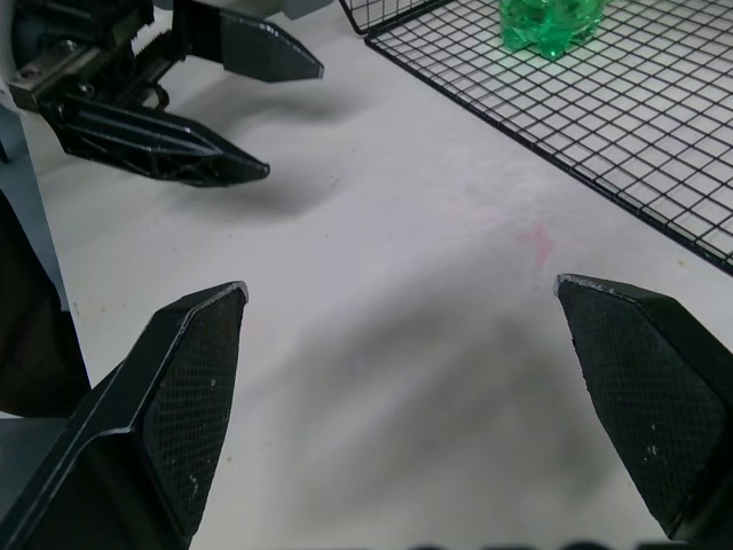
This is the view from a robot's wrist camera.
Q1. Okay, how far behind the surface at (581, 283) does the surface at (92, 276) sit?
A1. 130 mm

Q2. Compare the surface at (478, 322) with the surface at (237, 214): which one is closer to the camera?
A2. the surface at (478, 322)

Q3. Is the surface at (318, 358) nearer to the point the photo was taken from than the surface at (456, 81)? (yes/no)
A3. yes

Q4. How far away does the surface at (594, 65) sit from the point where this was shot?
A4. 261 mm

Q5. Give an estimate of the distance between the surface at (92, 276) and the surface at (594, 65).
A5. 298 mm

